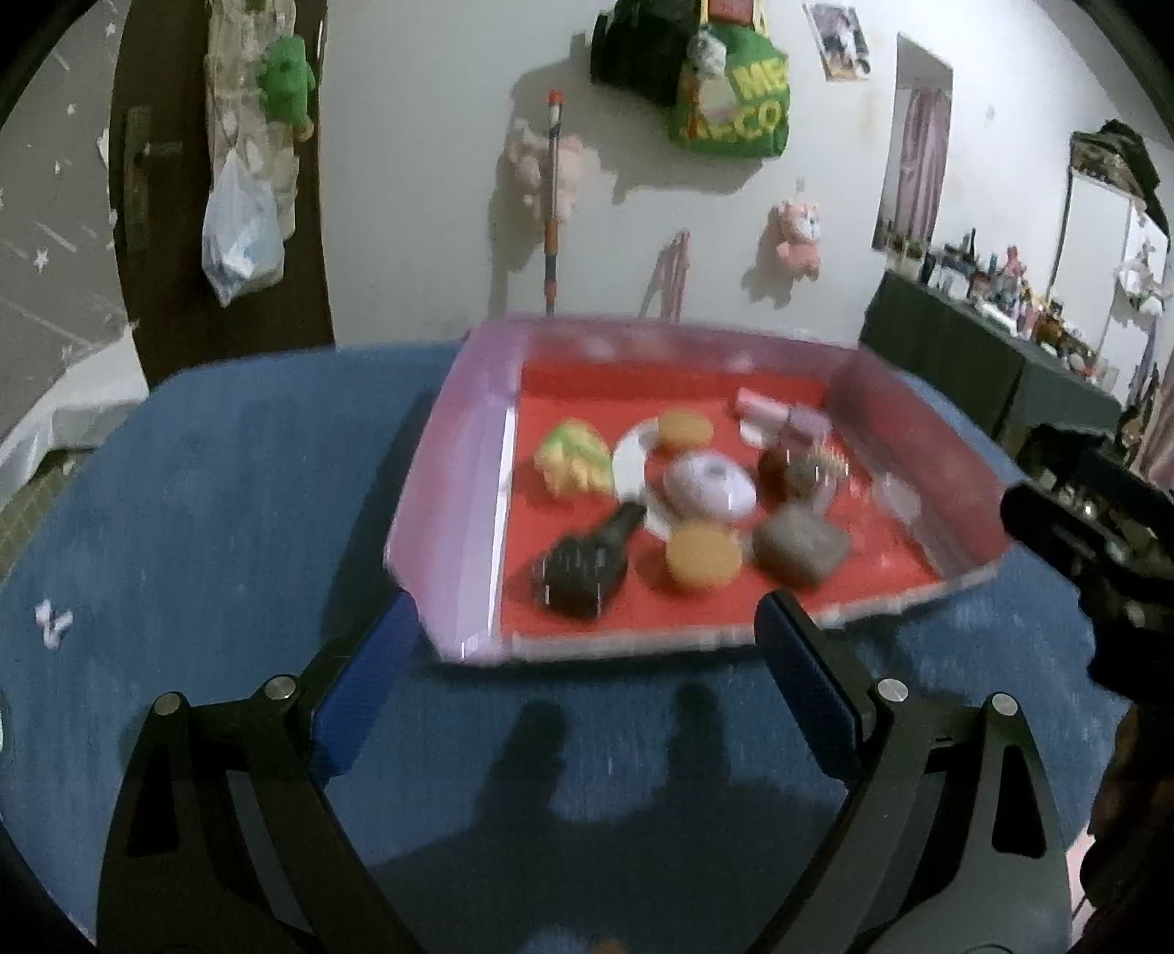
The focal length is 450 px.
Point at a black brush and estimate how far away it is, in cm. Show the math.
Pixel: (588, 566)
Endpoints: (555, 543), (627, 568)
Span in pixels = √((627 − 555)² + (568 − 543)²) = 76 px
Real span ≈ 3.3 cm
Distance = focal length × real span ÷ span in pixels = 450 × 3.3 ÷ 76 = 19.5 cm
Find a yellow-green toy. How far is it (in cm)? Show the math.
Pixel: (573, 459)
Endpoints: (533, 459), (610, 456)
Span in pixels = √((610 − 533)² + (459 − 456)²) = 77 px
Real span ≈ 4.1 cm
Distance = focal length × real span ÷ span in pixels = 450 × 4.1 ÷ 77 = 24.0 cm
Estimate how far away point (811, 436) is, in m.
0.293
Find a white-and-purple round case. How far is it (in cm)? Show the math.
Pixel: (709, 485)
Endpoints: (662, 479), (756, 492)
Span in pixels = √((756 − 662)² + (492 − 479)²) = 95 px
Real span ≈ 5.3 cm
Distance = focal length × real span ÷ span in pixels = 450 × 5.3 ÷ 95 = 25.1 cm
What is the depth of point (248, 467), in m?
0.255
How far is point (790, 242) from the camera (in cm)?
111.5
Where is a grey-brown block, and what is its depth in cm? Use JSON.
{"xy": [800, 547], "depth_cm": 20.8}
